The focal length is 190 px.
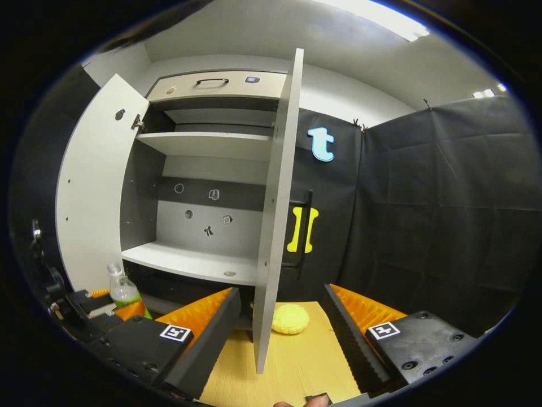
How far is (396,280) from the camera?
70.0cm

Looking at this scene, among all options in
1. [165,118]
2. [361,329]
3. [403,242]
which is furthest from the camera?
[403,242]

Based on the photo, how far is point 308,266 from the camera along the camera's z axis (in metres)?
1.065

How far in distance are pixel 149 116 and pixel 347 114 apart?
145.3 cm

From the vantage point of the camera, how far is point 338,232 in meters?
1.109

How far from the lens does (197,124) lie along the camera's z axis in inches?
28.05

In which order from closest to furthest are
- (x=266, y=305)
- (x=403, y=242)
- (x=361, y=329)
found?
(x=361, y=329) → (x=266, y=305) → (x=403, y=242)

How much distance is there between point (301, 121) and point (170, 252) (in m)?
1.158

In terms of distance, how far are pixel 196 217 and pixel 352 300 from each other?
2.337 feet

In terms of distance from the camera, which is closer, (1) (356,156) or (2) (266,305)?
(2) (266,305)

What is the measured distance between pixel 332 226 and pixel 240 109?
92.3cm

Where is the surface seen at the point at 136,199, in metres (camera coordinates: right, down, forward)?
(-0.482, -0.018, 0.519)

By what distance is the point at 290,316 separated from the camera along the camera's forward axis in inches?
22.80

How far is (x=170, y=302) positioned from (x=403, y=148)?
1.463 meters

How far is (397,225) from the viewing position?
796mm

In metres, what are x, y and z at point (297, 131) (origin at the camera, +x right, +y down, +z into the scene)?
(0.173, -0.540, 1.096)

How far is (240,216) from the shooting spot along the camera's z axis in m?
0.739

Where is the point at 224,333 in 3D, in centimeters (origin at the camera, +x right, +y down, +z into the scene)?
(-3.3, 9.9, 9.0)

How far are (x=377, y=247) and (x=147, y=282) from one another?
1234mm

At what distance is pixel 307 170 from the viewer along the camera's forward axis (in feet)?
3.551

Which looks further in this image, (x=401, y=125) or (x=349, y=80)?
(x=349, y=80)

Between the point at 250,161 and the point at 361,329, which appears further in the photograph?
the point at 250,161

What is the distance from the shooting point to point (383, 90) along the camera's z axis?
1867 mm
